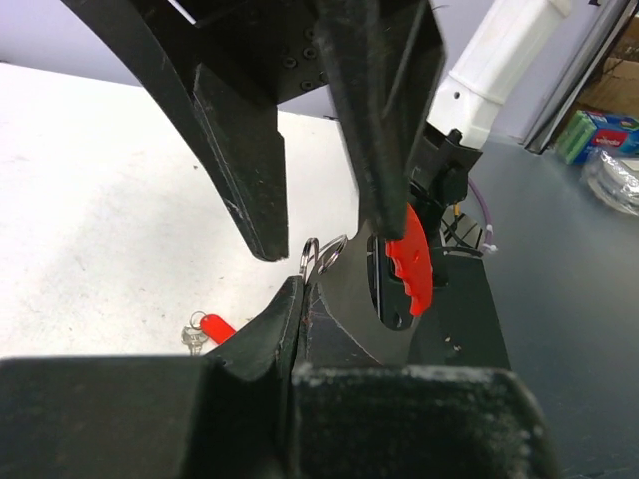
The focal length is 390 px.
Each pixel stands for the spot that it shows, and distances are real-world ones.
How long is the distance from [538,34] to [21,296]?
1.764 feet

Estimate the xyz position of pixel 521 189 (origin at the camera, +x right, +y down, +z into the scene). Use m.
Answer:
(0.323, -0.080, 0.627)

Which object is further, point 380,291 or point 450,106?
point 380,291

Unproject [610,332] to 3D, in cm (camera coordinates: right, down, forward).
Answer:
(33.8, 10.8, 45.2)

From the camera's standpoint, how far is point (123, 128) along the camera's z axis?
58.7 centimetres

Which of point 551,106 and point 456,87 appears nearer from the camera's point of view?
point 456,87

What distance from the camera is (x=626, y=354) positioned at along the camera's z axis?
1.424ft

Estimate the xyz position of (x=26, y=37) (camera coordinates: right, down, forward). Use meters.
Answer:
(-0.516, -0.356, 0.686)

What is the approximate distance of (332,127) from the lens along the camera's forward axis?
673 millimetres

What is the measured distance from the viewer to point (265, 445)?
61mm

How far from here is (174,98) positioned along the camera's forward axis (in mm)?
131

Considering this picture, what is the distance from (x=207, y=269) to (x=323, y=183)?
8.57 inches

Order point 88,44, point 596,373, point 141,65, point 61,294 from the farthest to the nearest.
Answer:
1. point 88,44
2. point 596,373
3. point 61,294
4. point 141,65

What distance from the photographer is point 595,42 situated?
0.58 metres

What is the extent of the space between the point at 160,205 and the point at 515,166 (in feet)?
1.87

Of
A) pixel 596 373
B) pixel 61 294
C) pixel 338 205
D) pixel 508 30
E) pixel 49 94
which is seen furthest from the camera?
pixel 49 94

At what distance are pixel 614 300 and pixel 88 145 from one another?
0.73 metres

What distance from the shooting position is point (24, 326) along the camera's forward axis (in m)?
0.36

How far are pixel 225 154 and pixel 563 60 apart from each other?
70.2 cm

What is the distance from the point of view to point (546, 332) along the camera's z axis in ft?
1.44

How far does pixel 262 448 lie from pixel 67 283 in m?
0.42

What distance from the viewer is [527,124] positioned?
71.0cm
